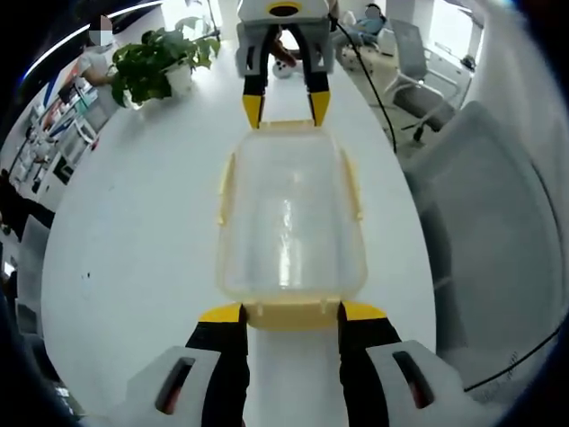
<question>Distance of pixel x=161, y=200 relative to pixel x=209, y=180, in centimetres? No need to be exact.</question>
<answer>The distance of pixel x=209, y=180 from pixel x=161, y=200 is about 10 centimetres.</answer>
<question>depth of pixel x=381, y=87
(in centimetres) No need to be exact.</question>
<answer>From where the picture was taken, pixel x=381, y=87 is about 176 centimetres away.</answer>
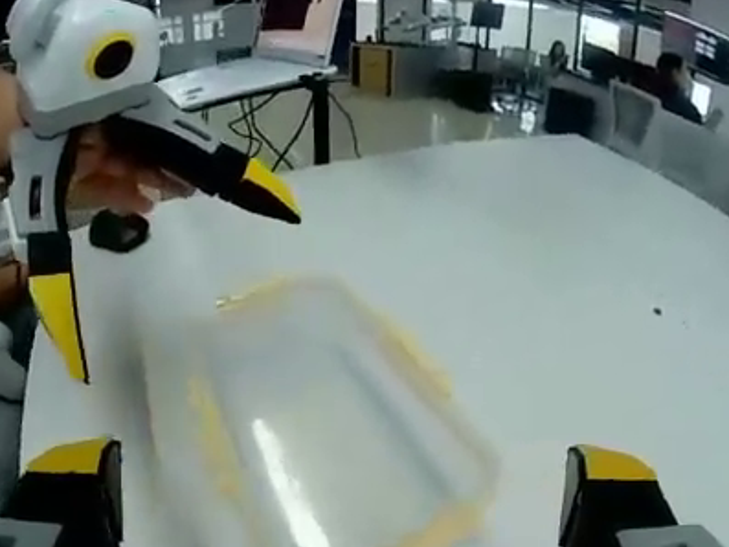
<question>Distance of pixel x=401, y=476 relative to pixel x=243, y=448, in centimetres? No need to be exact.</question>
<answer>The distance of pixel x=243, y=448 from pixel x=401, y=476 is about 10 centimetres.</answer>
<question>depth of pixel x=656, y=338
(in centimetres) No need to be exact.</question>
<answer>From where the picture was taken, pixel x=656, y=338 is about 31 centimetres away.</answer>
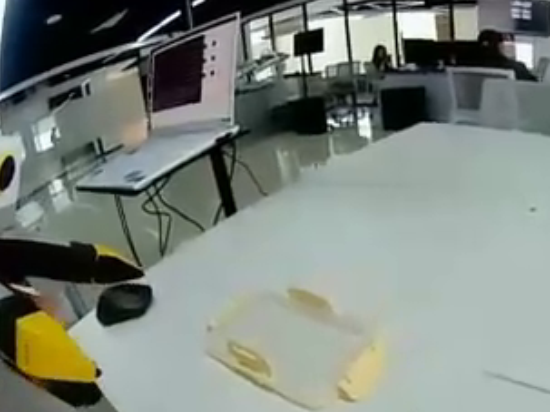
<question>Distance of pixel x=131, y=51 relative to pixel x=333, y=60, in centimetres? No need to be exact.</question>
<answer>The distance of pixel x=333, y=60 from pixel x=131, y=51 is about 310 centimetres.</answer>
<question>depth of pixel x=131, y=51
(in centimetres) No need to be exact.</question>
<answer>From where the picture was taken, pixel x=131, y=51 is about 533 centimetres away.</answer>
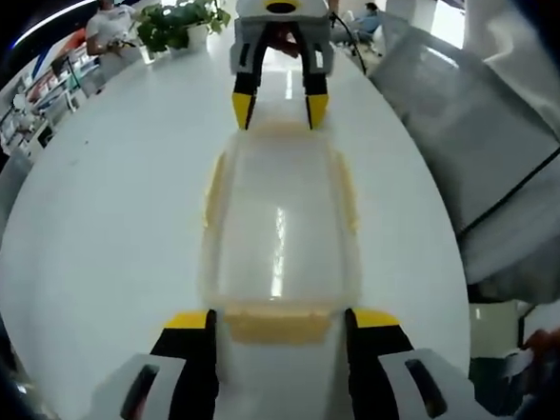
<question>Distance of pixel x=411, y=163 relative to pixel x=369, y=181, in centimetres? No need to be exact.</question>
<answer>The distance of pixel x=369, y=181 from pixel x=411, y=163 is about 8 centimetres.</answer>
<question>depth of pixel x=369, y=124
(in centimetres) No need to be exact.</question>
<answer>From where the picture was taken, pixel x=369, y=124 is about 23 centimetres away.</answer>
